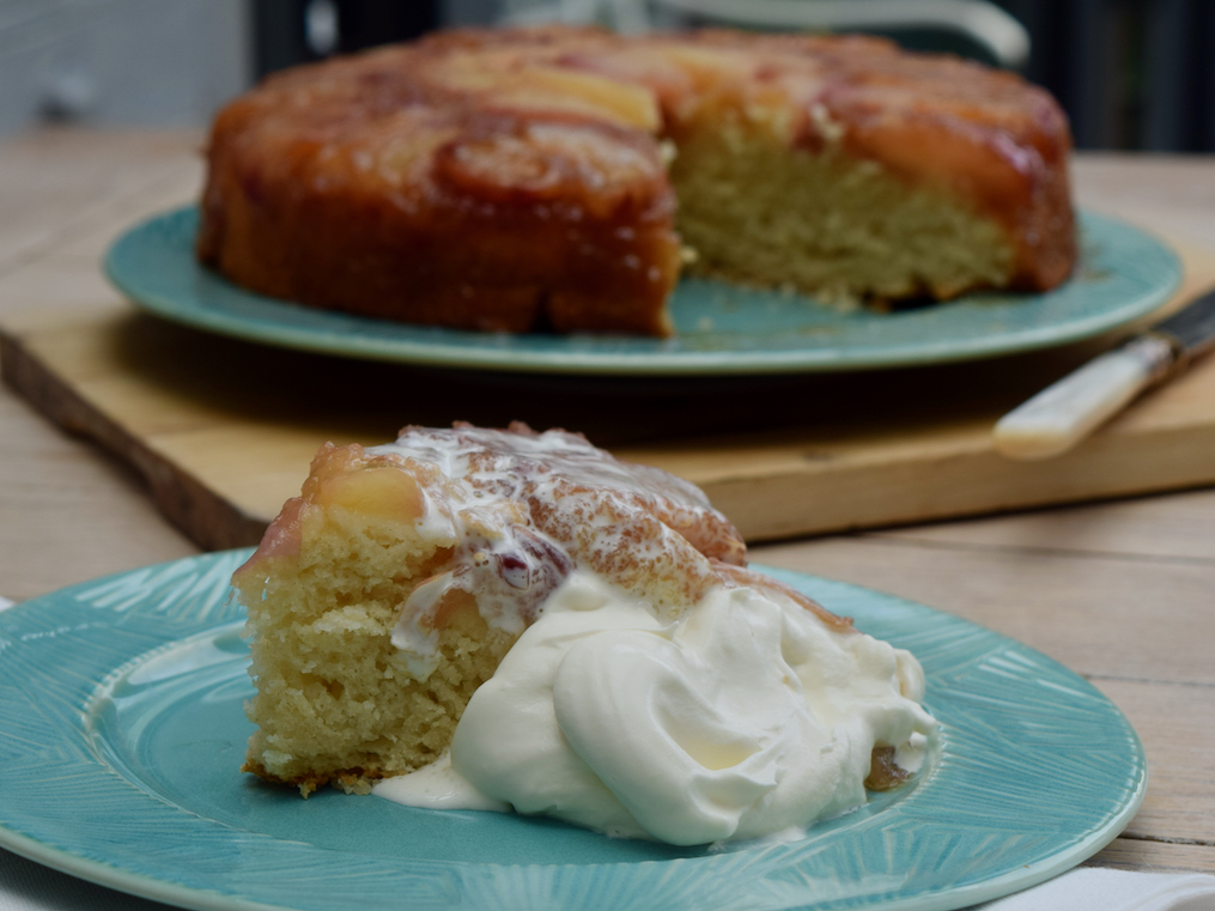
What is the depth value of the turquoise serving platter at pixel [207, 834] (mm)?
roughly 412mm
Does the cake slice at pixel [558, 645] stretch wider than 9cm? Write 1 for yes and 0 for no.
0
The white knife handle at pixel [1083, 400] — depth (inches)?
roughly 25.6in
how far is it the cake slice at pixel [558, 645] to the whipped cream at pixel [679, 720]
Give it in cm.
roughly 2.5cm
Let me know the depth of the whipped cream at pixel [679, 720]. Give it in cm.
roughly 43.0cm
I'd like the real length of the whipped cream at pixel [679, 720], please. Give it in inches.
roughly 3.6in
